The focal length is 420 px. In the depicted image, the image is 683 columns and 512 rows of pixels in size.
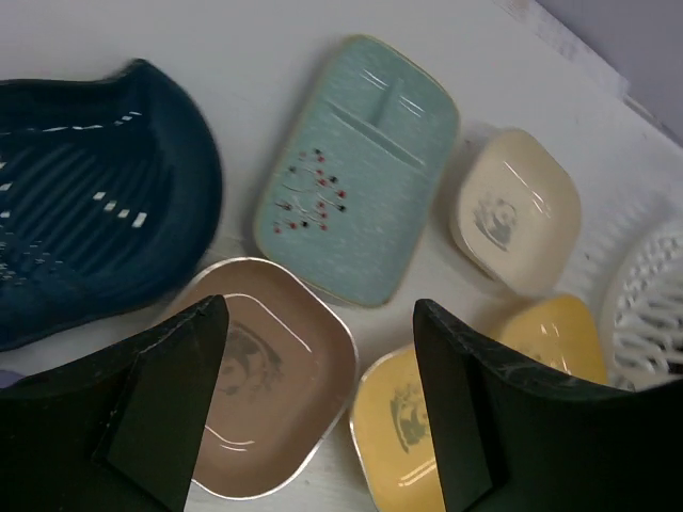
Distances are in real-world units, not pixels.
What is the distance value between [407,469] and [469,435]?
0.319m

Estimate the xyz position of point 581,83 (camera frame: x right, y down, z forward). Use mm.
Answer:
(301, -215, 504)

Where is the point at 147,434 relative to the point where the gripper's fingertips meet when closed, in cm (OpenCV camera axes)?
(-3.4, 2.1, -6.1)

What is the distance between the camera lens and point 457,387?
93 mm

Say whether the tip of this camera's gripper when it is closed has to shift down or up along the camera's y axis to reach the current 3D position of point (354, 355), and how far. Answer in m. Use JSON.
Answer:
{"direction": "down", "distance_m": 0.055}

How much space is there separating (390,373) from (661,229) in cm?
42.8

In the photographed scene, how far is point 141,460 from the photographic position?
0.282 ft

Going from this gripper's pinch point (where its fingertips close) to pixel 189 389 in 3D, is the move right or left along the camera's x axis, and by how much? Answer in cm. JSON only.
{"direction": "left", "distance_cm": 3.4}

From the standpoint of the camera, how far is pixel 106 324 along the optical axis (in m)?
0.281

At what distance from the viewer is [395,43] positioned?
1.294 feet

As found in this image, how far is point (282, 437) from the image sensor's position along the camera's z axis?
0.316 m

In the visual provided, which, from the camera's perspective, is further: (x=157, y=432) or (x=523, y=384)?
(x=157, y=432)

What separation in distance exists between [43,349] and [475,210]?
37.6 centimetres

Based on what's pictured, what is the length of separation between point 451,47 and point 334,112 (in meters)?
0.170

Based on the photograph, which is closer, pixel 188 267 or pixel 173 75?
pixel 188 267

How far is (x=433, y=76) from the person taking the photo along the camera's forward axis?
0.410 meters

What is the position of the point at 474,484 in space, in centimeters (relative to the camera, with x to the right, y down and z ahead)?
(2.8, 4.5, 8.3)

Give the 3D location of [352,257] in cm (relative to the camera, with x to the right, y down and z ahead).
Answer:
(1.6, -0.2, 35.3)

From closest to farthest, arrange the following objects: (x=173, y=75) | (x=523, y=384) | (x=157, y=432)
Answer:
(x=523, y=384)
(x=157, y=432)
(x=173, y=75)

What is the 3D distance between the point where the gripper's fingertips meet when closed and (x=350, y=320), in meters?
0.210

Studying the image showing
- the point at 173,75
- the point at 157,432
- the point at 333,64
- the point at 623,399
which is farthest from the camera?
the point at 333,64

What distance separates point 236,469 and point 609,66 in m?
0.636

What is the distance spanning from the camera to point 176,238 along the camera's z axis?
281 mm

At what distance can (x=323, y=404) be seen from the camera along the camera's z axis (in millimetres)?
319

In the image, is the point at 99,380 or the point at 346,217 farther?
the point at 346,217

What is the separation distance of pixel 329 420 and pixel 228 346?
0.303 feet

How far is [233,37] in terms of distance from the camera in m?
0.330
